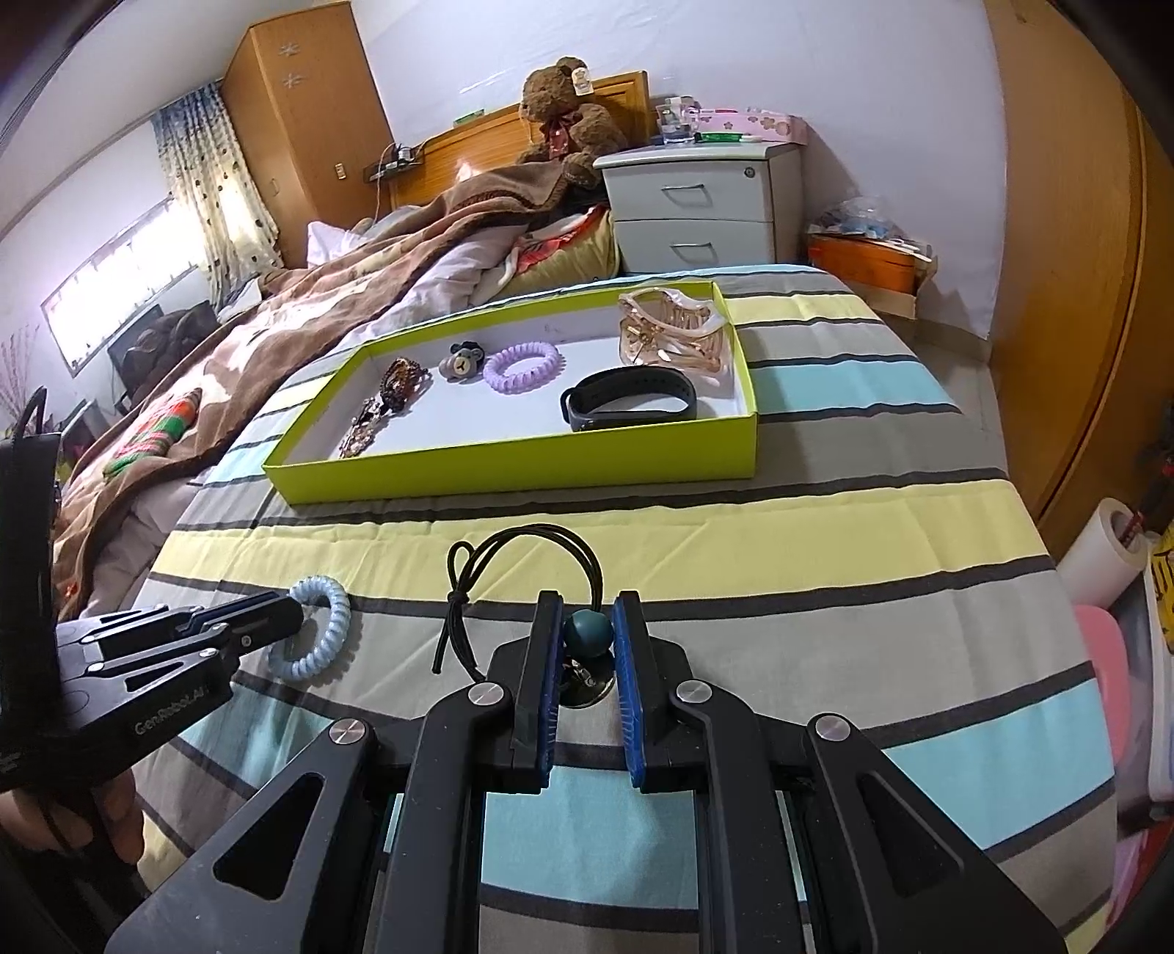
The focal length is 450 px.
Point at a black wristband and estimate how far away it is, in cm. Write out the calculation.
Location: (593, 392)
Opposite edges: (560, 402), (694, 389)
Apparent span = √((694 − 560)² + (402 − 389)²) = 135 px
Real span ≈ 6.7 cm
Depth = focal length × real span / apparent span = 450 × 6.7 / 135 = 22.3 cm
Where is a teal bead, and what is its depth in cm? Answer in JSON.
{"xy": [588, 634], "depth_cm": 10.8}
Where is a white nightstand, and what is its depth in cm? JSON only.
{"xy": [706, 203], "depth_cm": 78.7}
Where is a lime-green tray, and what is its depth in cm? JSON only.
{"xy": [495, 459], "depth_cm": 19.1}
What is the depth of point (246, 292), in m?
1.808
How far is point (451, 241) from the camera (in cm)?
78.0
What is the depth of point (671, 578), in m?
0.160
